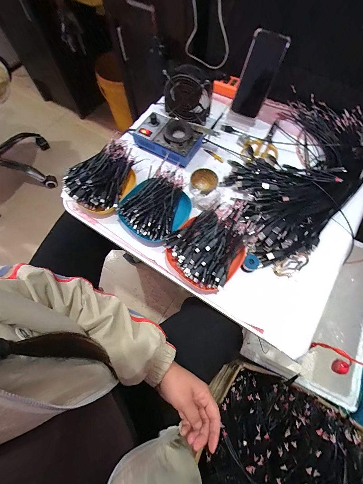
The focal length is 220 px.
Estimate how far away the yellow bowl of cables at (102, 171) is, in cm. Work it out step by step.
Edge pixels: (66, 193), (129, 151)
Actual size ~ 17.1 cm
Size in pixels = sqrt((129 - 66)**2 + (193 - 151)**2) = 76 px
Distance = focal length * actual size / size in pixels = 220 * 17.1 / 76 = 49.5 cm
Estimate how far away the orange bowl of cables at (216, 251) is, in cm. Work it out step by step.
Edge pixels: (170, 265), (246, 202)
Actual size ~ 19.6 cm
Size in pixels = sqrt((246 - 170)**2 + (265 - 202)**2) = 99 px
Distance = focal length * actual size / size in pixels = 220 * 19.6 / 99 = 43.6 cm
